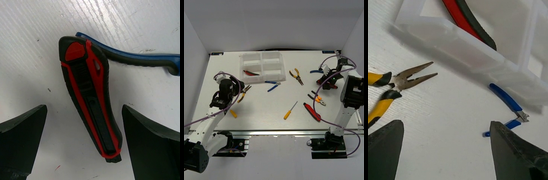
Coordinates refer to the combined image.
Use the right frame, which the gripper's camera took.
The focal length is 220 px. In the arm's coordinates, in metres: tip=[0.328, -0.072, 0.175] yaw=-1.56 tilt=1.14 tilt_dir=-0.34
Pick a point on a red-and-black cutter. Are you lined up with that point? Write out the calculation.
Red-and-black cutter: pixel (461, 8)
Where the gripper would land if lowered vertically: (374, 128)
Error right in the image ≈ 0.102 m
Error up in the image ≈ 0.175 m
Image right, in the arm's axes = (cos(yaw), sin(yaw)) = (cos(-1.56), sin(-1.56)) = (0.011, -1.000)
Image up, in the arm's axes = (-sin(yaw), cos(yaw)) = (1.000, 0.011)
Move = error right × image right + error up × image up = 0.102 × (0.011, -1.000) + 0.175 × (1.000, 0.011) = (0.176, -0.100) m
Target = tip + move = (0.328, -0.072) + (0.176, -0.100) = (0.504, -0.172) m
Length of the move = √(0.176² + (-0.100)²) = 0.202 m
Lined up (within 0.02 m)? 0.202 ≥ 0.02, so no
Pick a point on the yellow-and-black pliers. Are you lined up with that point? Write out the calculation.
Yellow-and-black pliers: pixel (380, 109)
Where the gripper would land if lowered vertically: (374, 128)
Error right in the image ≈ 0.003 m
Error up in the image ≈ 0.023 m
Image right, in the arm's axes = (cos(yaw), sin(yaw)) = (cos(-1.56), sin(-1.56)) = (0.011, -1.000)
Image up, in the arm's axes = (-sin(yaw), cos(yaw)) = (1.000, 0.011)
Move = error right × image right + error up × image up = 0.003 × (0.011, -1.000) + 0.023 × (1.000, 0.011) = (0.023, -0.003) m
Target = tip + move = (0.328, -0.072) + (0.023, -0.003) = (0.351, -0.075) m
Length of the move = √(0.023² + (-0.003)²) = 0.023 m
Lined up (within 0.02 m)? 0.023 ≥ 0.02, so no
